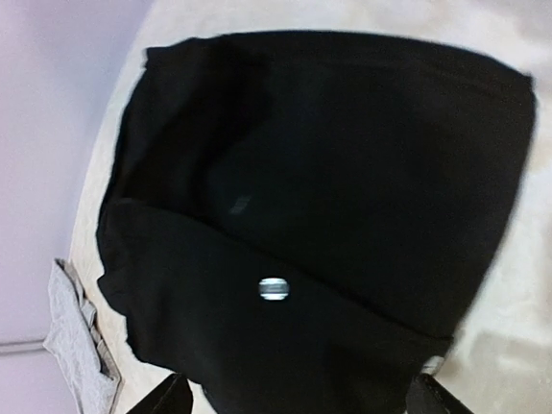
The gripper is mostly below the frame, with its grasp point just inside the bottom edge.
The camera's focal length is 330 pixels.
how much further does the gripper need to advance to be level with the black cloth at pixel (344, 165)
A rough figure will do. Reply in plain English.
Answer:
The black cloth at pixel (344, 165) lies ahead of the gripper tips, along the gripper axis, by 4 in.
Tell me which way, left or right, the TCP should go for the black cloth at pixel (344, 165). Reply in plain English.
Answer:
Relative to my fingers, the black cloth at pixel (344, 165) is on my right.
